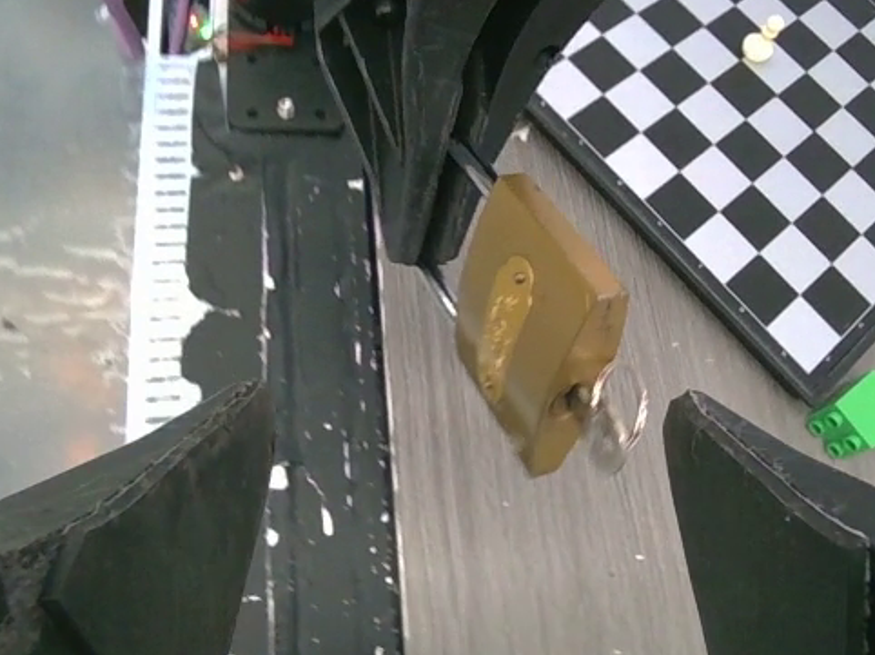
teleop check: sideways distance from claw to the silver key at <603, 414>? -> right 3.3 centimeters
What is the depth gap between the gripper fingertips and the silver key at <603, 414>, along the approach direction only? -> 2.2 centimeters
